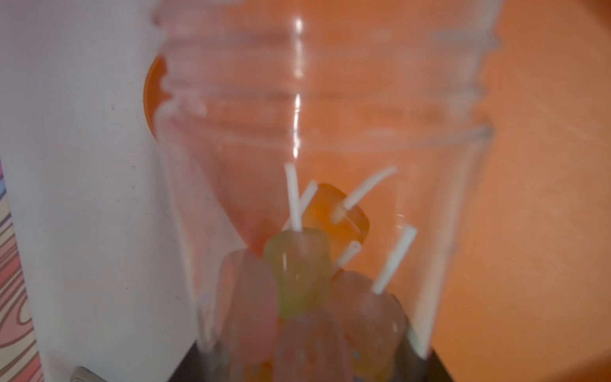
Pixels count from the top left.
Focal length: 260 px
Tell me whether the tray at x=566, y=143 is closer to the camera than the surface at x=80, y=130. Yep.
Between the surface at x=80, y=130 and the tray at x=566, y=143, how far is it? 34.3 centimetres.
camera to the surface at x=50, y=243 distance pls 27.5 centimetres.
